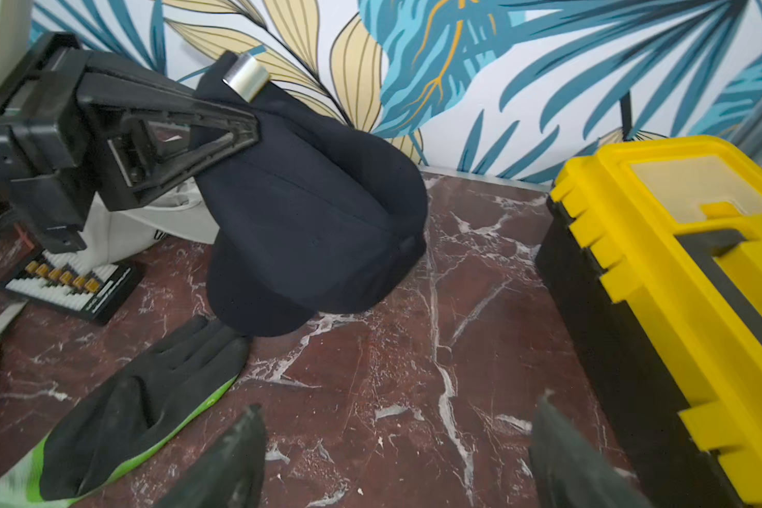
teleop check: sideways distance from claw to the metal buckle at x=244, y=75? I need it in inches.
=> Left by 3.4in.
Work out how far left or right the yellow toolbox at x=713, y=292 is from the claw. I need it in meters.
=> Right by 0.215m.
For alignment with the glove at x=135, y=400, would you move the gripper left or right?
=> Left.
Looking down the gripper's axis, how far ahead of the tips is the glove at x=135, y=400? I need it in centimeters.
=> 16.4cm.
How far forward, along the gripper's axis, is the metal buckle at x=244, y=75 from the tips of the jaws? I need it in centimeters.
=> 14.2cm.
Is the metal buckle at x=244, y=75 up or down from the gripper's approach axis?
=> Up.
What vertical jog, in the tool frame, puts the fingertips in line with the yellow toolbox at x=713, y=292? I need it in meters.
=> Down by 0.058m.
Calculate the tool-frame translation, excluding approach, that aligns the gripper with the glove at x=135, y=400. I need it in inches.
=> Left by 10.0in, then down by 8.1in.
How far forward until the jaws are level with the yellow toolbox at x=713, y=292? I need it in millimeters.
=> 131mm.
